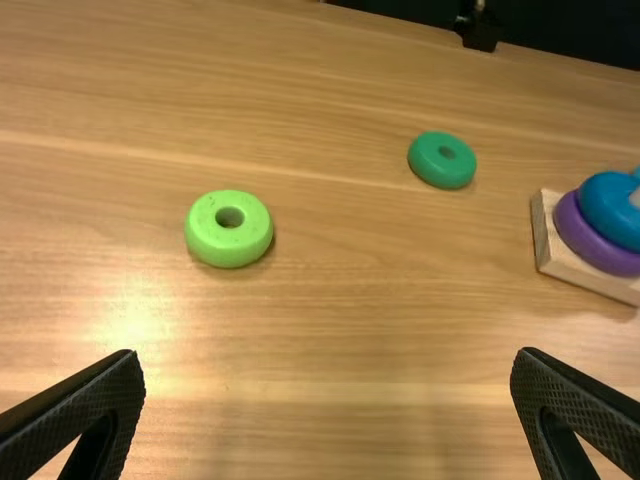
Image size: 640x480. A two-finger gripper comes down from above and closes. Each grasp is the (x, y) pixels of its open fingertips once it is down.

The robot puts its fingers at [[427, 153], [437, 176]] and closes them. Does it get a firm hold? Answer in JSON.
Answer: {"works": false, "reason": "too_narrow"}

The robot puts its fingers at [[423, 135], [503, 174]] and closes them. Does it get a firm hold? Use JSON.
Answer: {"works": false, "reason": "slips"}

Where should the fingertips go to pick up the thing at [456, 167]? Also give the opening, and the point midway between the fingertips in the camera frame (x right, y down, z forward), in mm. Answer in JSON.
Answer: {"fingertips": [[397, 145], [481, 187]], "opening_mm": 79, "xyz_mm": [98, -62, 334]}

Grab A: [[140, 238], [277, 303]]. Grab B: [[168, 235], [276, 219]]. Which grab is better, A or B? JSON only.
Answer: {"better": "B", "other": "slips"}

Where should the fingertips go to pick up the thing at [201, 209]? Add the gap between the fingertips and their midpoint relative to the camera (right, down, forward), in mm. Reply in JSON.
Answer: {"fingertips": [[165, 234], [288, 238]], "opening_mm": 74, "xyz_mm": [-58, -1, 240]}

